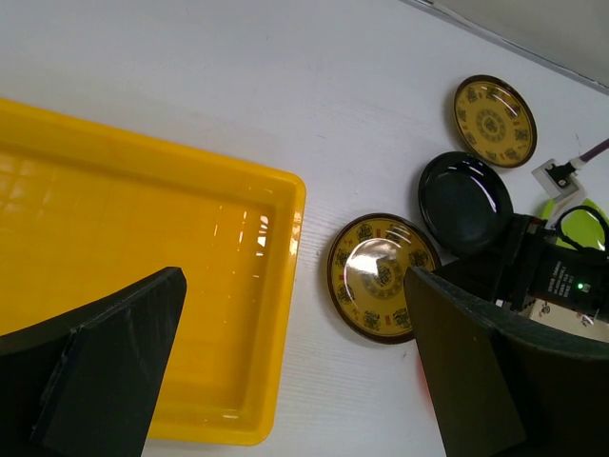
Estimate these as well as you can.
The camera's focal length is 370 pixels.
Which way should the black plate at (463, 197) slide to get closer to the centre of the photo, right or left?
left
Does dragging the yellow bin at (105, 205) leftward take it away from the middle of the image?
yes
